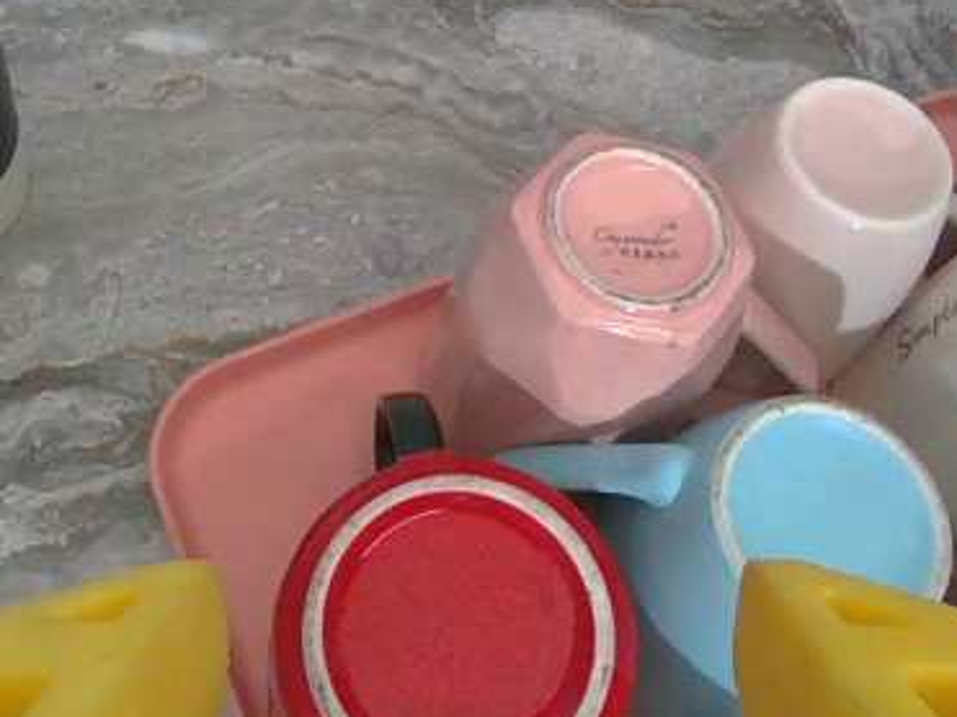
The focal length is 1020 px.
Operator: To make the light blue mug located at (782,478) bump the red mug located at (450,622) by a sideways shove, should the shove go leftward or rightward, as the camera sees it?
a: rightward
b: leftward
Robot: b: leftward
Operator: Drawing a vertical line through the light blue mug located at (782,478), how many of the red mug located at (450,622) and the light blue mug located at (782,478) lie strictly to its left in the picture: none or one?
a: one
b: none
Robot: a: one
